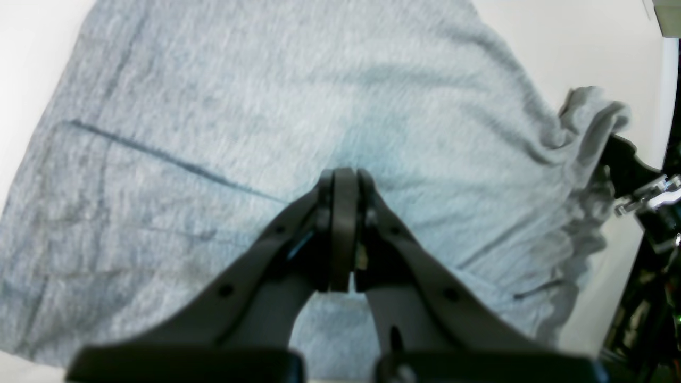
**Of the two, the spot at x=138, y=297 and the spot at x=499, y=96, which is closest to the camera?**
The spot at x=138, y=297.

**Range to the spot at x=396, y=26?**
225 mm.

**Could you check if the spot at x=118, y=273 is closer to the camera than 400 mm?**
Yes.

**Next, the distance between the spot at x=106, y=38 and the spot at x=158, y=250.**
122 mm.

**How far does the camera sit from the spot at x=158, y=250?**
182 mm.

